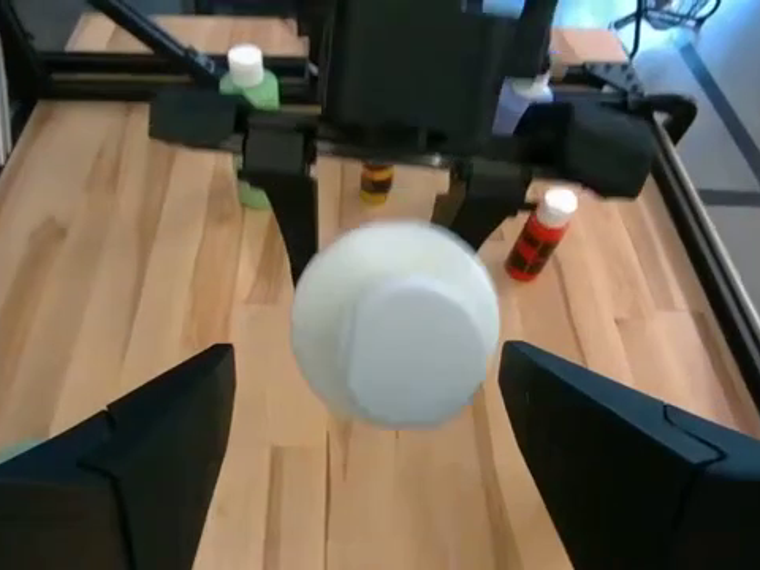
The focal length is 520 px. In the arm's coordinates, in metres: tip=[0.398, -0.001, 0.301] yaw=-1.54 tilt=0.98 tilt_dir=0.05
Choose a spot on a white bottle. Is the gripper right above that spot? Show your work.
White bottle: pixel (395, 306)
Spot straight below the gripper: (381, 367)
Error right in the image ≈ 0.001 m
Error up in the image ≈ 0.001 m
Image right, in the arm's axes = (cos(yaw), sin(yaw)) = (cos(-1.54), sin(-1.54)) = (0.031, -1.000)
Image up, in the arm's axes = (-sin(yaw), cos(yaw)) = (1.000, 0.031)
Move = error right × image right + error up × image up = 0.001 × (0.031, -1.000) + 0.001 × (1.000, 0.031) = (0.001, -0.001) m
Goal = tip + move = (0.398, -0.001) + (0.001, -0.001) = (0.399, -0.002) m
Length of the move = √(0.001² + (-0.001)²) = 0.001 m
Lined up (within 0.02 m)? 0.001 < 0.02, so yes
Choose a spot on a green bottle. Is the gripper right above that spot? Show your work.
Green bottle: pixel (250, 81)
Spot straight below the gripper: (381, 367)
Error right in the image ≈ -0.082 m
Error up in the image ≈ 0.332 m
Image right, in the arm's axes = (cos(yaw), sin(yaw)) = (cos(-1.54), sin(-1.54)) = (0.031, -1.000)
Image up, in the arm's axes = (-sin(yaw), cos(yaw)) = (1.000, 0.031)
Move = error right × image right + error up × image up = -0.082 × (0.031, -1.000) + 0.332 × (1.000, 0.031) = (0.329, 0.092) m
Goal = tip + move = (0.398, -0.001) + (0.329, 0.092) = (0.727, 0.091) m
Length of the move = √(0.329² + 0.092²) = 0.342 m
Lined up (within 0.02 m)? 0.342 ≥ 0.02, so no
